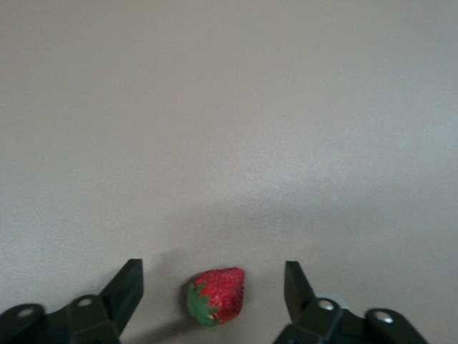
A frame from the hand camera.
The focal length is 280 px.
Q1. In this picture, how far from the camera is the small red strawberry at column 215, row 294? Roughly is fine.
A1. 16 centimetres

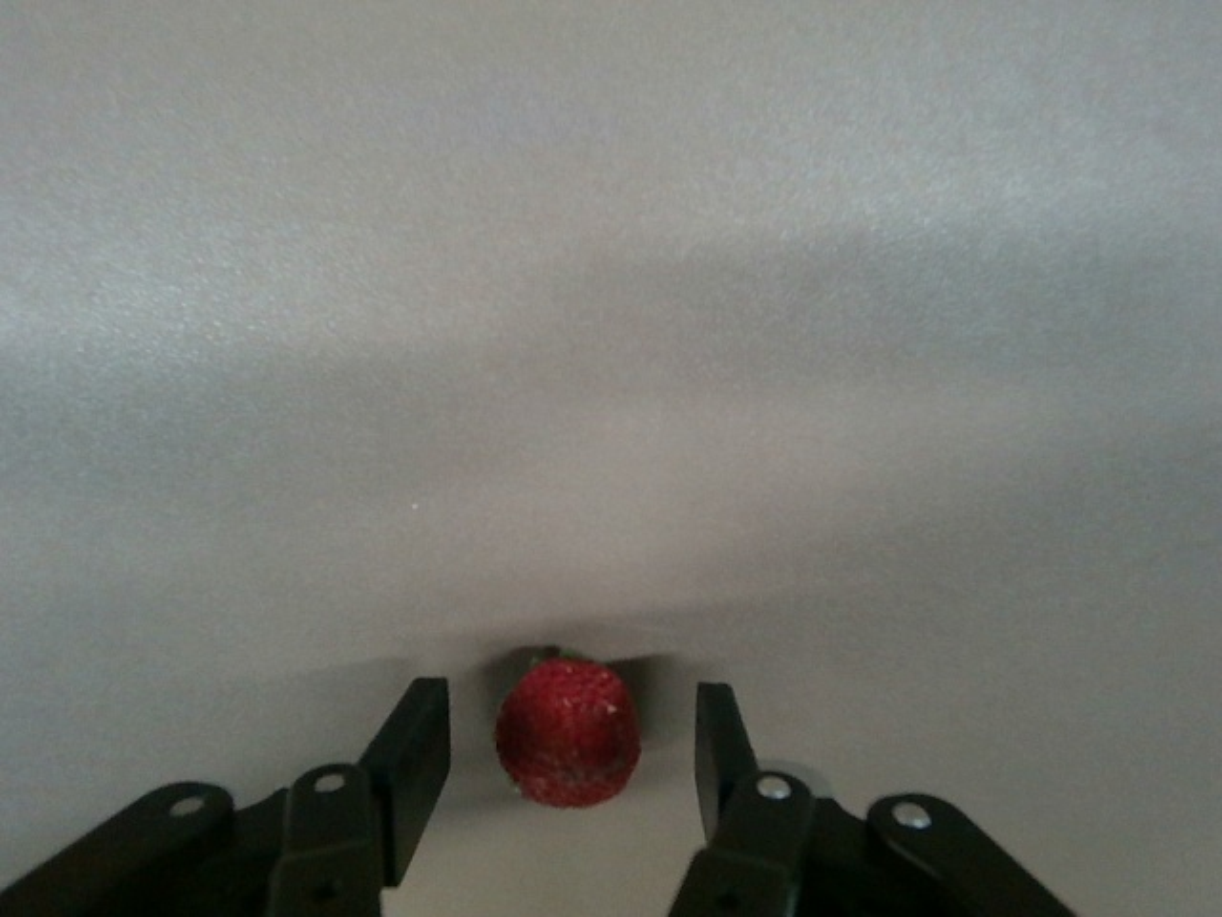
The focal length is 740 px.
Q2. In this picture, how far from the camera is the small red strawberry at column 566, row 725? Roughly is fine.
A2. 15 centimetres

